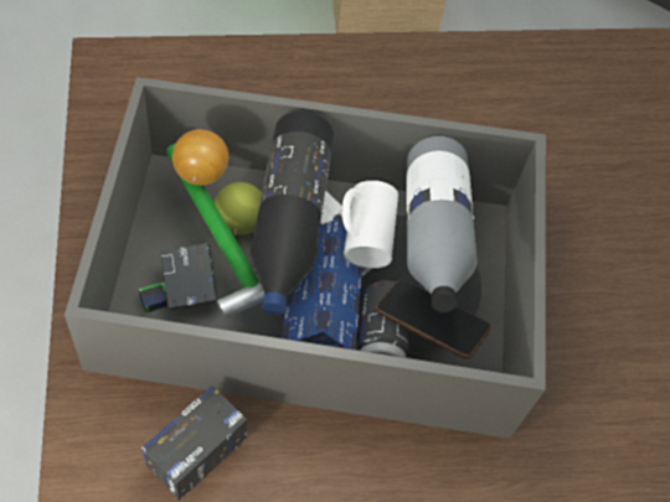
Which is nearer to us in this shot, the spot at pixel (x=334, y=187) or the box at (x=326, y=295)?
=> the box at (x=326, y=295)
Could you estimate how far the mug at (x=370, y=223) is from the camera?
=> about 1.29 meters
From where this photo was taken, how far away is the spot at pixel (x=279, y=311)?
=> about 1.21 meters
